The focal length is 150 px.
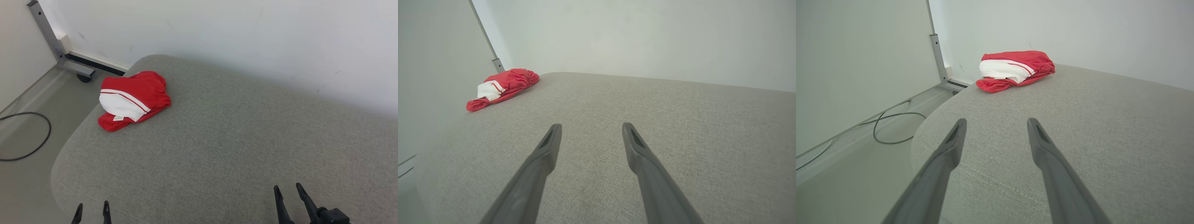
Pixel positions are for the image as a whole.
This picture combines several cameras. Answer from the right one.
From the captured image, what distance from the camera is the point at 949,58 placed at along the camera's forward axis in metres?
1.004

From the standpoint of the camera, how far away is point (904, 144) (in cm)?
72.4

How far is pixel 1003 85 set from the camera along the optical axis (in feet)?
1.212

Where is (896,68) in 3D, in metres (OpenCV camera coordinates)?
(-0.507, -0.256, 0.763)

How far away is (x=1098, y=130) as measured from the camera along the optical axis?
252 millimetres

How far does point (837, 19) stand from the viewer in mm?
520

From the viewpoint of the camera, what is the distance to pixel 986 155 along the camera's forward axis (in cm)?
24.3

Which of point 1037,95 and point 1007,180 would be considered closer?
point 1007,180

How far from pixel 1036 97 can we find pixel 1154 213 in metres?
0.251

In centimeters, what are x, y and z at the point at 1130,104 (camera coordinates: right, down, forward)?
(27.5, -2.8, 29.5)

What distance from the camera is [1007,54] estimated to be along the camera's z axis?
42.6cm

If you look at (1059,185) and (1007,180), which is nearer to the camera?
(1059,185)

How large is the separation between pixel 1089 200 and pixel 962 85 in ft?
3.383

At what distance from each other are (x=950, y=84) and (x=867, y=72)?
459 mm

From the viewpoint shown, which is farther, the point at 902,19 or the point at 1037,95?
the point at 902,19

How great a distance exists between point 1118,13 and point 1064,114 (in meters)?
0.534

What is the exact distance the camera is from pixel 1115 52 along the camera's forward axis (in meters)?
0.572
